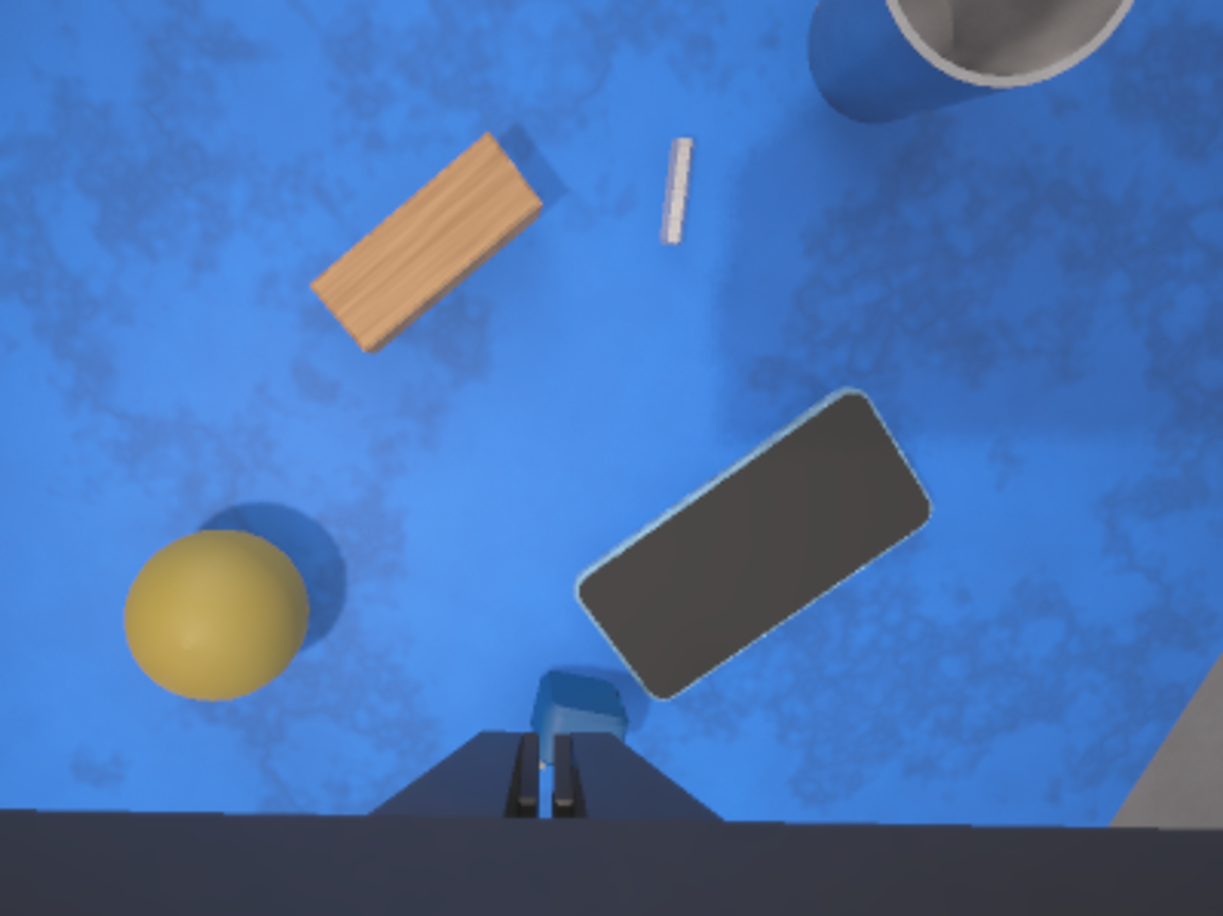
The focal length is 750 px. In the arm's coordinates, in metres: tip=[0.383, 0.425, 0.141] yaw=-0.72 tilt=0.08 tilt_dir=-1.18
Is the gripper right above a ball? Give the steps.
Ball: pixel (216, 614)
Where the gripper would land: (512, 502)
Gap right in the picture ≈ -0.106 m
Gap up in the picture ≈ -0.028 m
Picture right, in the arm's axes = (cos(yaw), sin(yaw)) = (cos(-0.72), sin(-0.72)) = (0.752, -0.659)
Picture up, in the arm's axes = (-sin(yaw), cos(yaw)) = (0.659, 0.752)
Move = gap right × picture right + gap up × picture up = -0.106 × (0.752, -0.659) + (-0.028) × (0.659, 0.752) = (-0.098, 0.049) m
Goal = tip + move = (0.383, 0.425) + (-0.098, 0.049) = (0.285, 0.474) m
Distance to move = √((-0.098)² + 0.049²) = 0.110 m
Lined up (within 0.02 m)? 0.110 ≥ 0.02, so no
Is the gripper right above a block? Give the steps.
Block: pixel (427, 246)
Where the gripper would land: (512, 502)
Gap right in the picture ≈ -0.031 m
Gap up in the picture ≈ 0.101 m
Picture right, in the arm's axes = (cos(yaw), sin(yaw)) = (cos(-0.72), sin(-0.72)) = (0.752, -0.659)
Picture up, in the arm's axes = (-sin(yaw), cos(yaw)) = (0.659, 0.752)
Move = gap right × picture right + gap up × picture up = -0.031 × (0.752, -0.659) + 0.101 × (0.659, 0.752) = (0.043, 0.096) m
Goal = tip + move = (0.383, 0.425) + (0.043, 0.096) = (0.426, 0.521) m
Distance to move = √(0.043² + 0.096²) = 0.105 m
Lined up (within 0.02 m)? 0.105 ≥ 0.02, so no
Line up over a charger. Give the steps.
Charger: pixel (574, 709)
Where the gripper would land: (512, 502)
Gap right in the picture ≈ 0.025 m
Gap up in the picture ≈ -0.078 m
Picture right, in the arm's axes = (cos(yaw), sin(yaw)) = (cos(-0.72), sin(-0.72)) = (0.752, -0.659)
Picture up, in the arm's axes = (-sin(yaw), cos(yaw)) = (0.659, 0.752)
Move = gap right × picture right + gap up × picture up = 0.025 × (0.752, -0.659) + (-0.078) × (0.659, 0.752) = (-0.033, -0.075) m
Goal = tip + move = (0.383, 0.425) + (-0.033, -0.075) = (0.350, 0.350) m
Distance to move = √((-0.033)² + (-0.075)²) = 0.082 m
Already lined up (within 0.02 m)? 0.082 ≥ 0.02, so no
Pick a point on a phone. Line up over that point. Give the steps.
Phone: pixel (755, 543)
Where the gripper would land: (512, 502)
Gap right in the picture ≈ 0.106 m
Gap up in the picture ≈ -0.018 m
Picture right, in the arm's axes = (cos(yaw), sin(yaw)) = (cos(-0.72), sin(-0.72)) = (0.752, -0.659)
Picture up, in the arm's axes = (-sin(yaw), cos(yaw)) = (0.659, 0.752)
Move = gap right × picture right + gap up × picture up = 0.106 × (0.752, -0.659) + (-0.018) × (0.659, 0.752) = (0.068, -0.083) m
Goal = tip + move = (0.383, 0.425) + (0.068, -0.083) = (0.451, 0.342) m
Distance to move = √(0.068² + (-0.083)²) = 0.107 m
Already lined up (within 0.02 m)? 0.107 ≥ 0.02, so no
